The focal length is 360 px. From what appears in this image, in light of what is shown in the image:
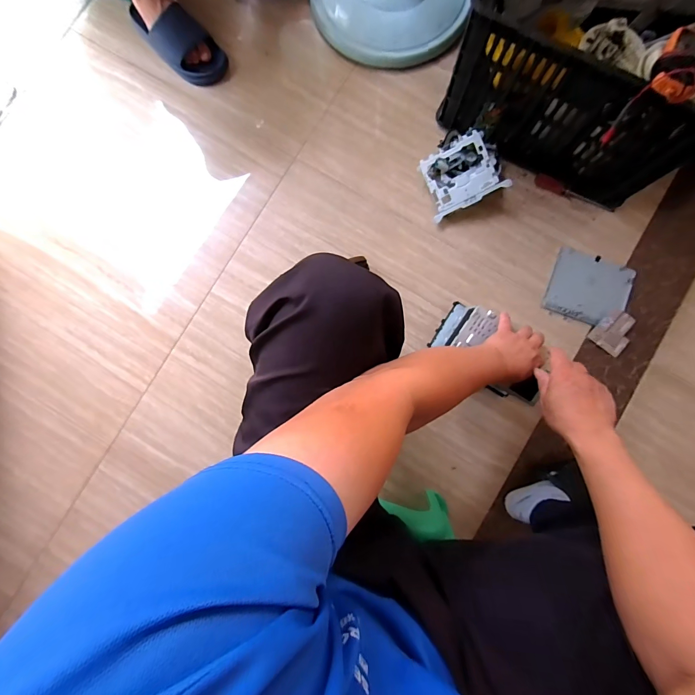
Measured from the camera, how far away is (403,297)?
32.60 inches

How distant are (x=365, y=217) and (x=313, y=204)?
12.9 centimetres

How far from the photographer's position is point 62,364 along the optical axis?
846mm

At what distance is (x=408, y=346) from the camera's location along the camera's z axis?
0.805 meters

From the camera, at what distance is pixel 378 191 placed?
867 mm

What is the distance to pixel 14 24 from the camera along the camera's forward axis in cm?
96.0

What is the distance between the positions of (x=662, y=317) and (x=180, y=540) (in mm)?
1062

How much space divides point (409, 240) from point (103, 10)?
99.7 cm

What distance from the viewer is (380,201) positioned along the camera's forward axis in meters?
0.865

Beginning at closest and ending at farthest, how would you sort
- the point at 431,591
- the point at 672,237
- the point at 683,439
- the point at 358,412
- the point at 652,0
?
the point at 358,412
the point at 431,591
the point at 652,0
the point at 683,439
the point at 672,237

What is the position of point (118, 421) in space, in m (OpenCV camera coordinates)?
(-0.532, 0.173, 0.833)

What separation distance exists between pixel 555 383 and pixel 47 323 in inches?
42.04

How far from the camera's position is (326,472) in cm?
23.9

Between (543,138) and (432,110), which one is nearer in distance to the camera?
(543,138)

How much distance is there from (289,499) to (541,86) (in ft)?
2.714

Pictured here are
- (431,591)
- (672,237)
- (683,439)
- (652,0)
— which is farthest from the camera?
(672,237)

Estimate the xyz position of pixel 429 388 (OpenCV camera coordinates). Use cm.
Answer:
(8.2, 4.1, 35.6)

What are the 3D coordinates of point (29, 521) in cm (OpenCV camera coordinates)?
(-72.3, 39.6, 81.5)

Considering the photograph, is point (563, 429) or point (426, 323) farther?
point (426, 323)

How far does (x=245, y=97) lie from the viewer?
90.1 centimetres

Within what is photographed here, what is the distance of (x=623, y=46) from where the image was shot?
2.041ft

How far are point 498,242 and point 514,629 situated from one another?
74.3 cm

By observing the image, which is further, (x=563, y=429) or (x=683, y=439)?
(x=683, y=439)
